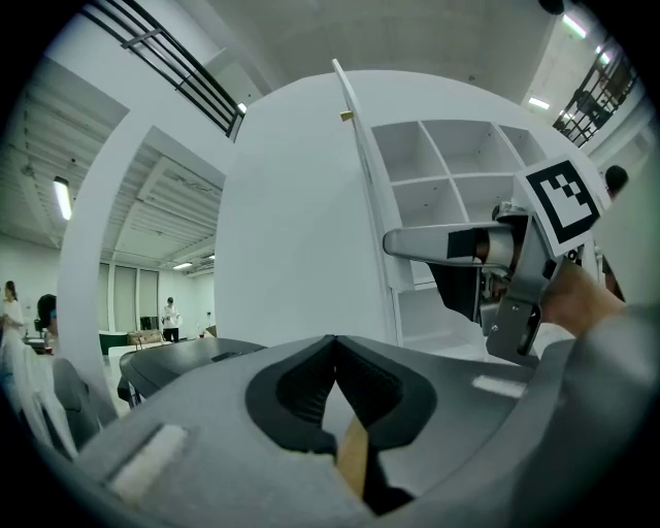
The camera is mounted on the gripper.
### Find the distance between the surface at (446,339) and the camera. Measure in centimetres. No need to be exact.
50

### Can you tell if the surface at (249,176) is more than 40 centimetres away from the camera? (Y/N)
Y.

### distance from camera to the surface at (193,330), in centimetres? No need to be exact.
402

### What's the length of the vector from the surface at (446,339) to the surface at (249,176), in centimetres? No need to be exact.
154

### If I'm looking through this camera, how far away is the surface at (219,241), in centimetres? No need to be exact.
102

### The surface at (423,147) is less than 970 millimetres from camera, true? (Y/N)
Y.

